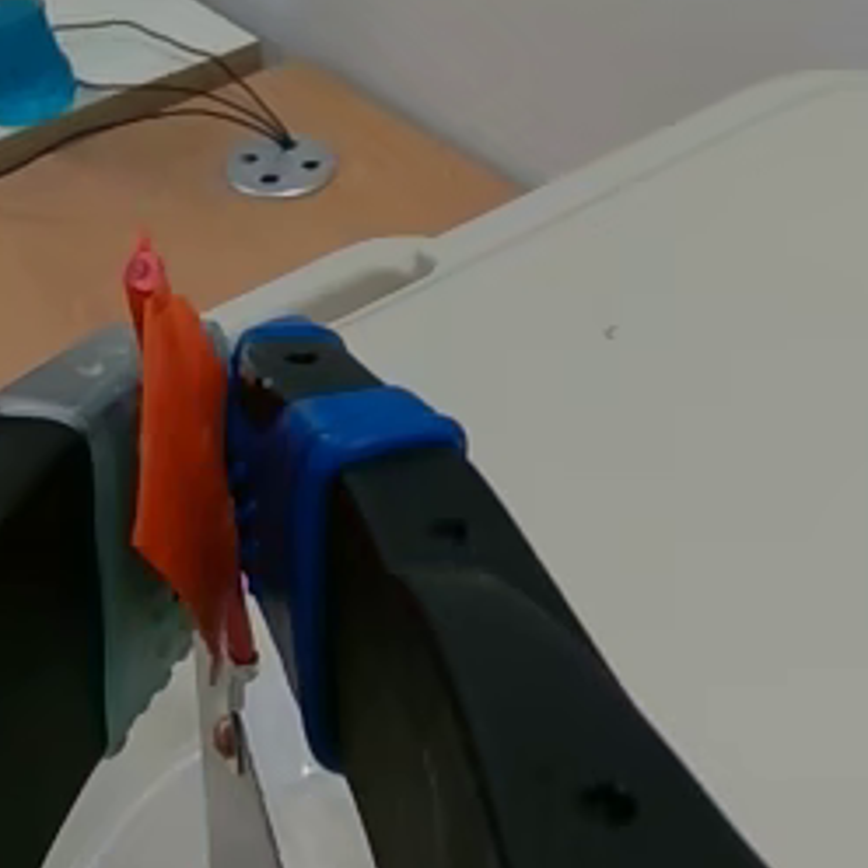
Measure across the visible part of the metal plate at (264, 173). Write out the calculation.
Real size ≈ 6.8 cm
Opposite edges: (229, 168), (334, 168)
Apparent size = 334 − 229 = 105 px
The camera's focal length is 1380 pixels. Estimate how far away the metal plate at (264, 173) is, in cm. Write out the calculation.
Depth = focal length × real size / apparent size = 1380 × 6.8 / 105 = 89.4 cm
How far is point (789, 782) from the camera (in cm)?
30.0
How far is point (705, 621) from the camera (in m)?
0.335
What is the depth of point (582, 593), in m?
0.343
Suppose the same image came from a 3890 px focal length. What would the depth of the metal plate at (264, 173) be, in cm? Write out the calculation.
Depth = focal length × real size / apparent size = 3890 × 6.8 / 105 = 251.9 cm
